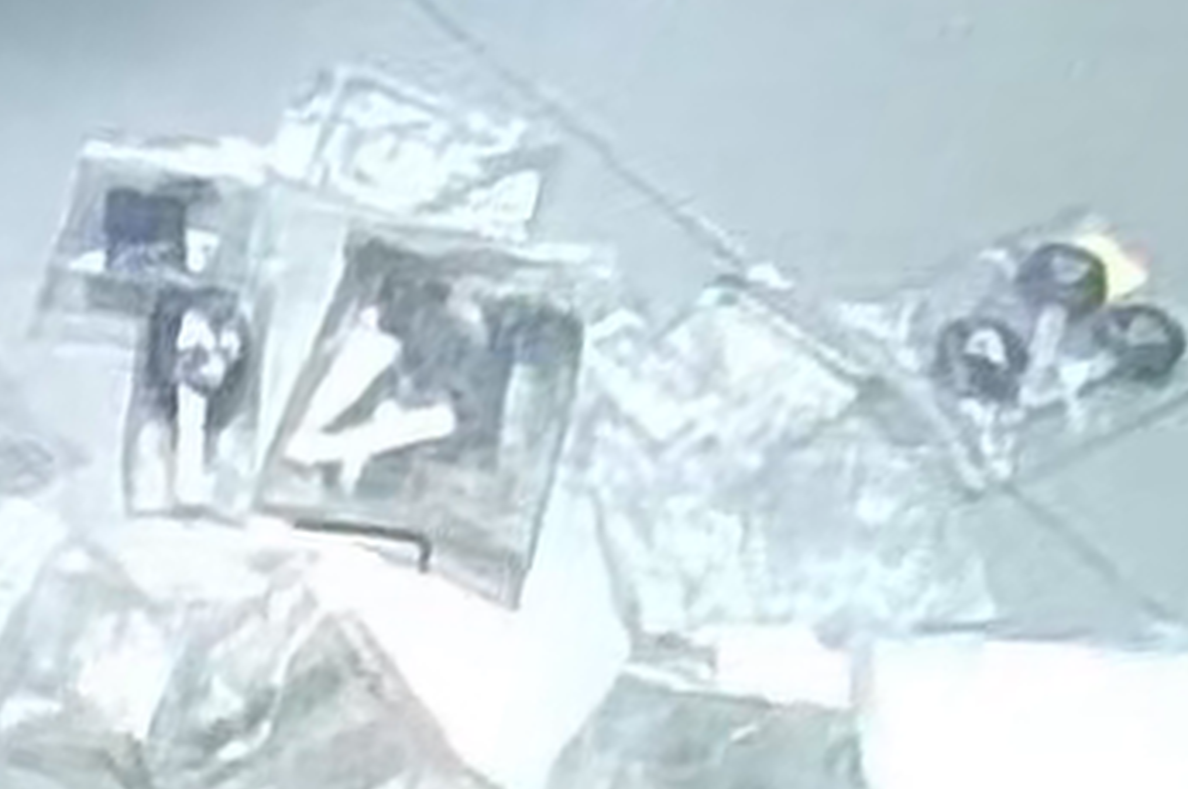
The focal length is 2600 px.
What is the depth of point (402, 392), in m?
0.875
